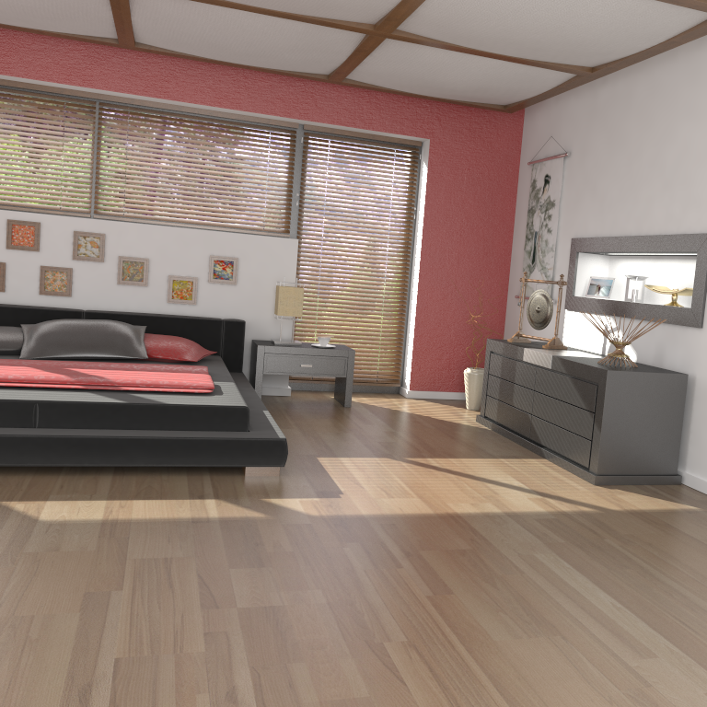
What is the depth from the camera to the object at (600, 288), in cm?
569.1
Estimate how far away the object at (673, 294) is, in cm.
488.4
